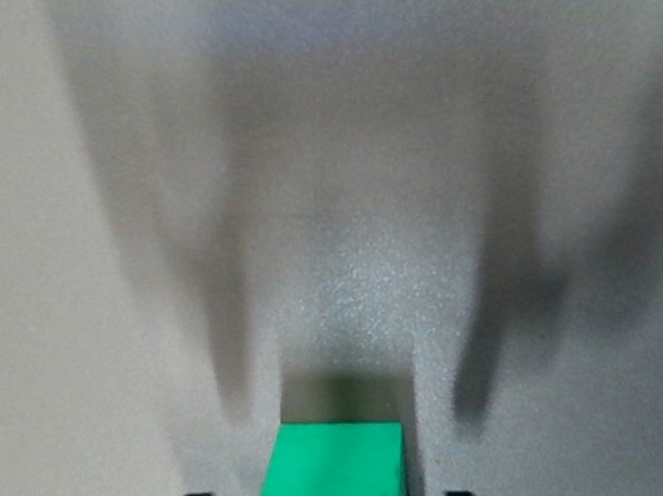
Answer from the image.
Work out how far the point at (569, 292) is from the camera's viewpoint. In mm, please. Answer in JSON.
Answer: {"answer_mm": 150}
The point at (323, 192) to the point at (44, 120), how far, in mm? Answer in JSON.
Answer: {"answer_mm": 68}
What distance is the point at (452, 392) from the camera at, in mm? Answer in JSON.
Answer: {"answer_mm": 168}
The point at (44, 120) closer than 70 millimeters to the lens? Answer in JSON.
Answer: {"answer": false}
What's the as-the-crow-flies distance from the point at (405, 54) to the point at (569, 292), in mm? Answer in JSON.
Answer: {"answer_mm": 71}
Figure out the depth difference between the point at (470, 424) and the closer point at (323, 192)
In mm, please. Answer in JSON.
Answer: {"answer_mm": 23}
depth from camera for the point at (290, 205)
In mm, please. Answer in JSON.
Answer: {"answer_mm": 151}
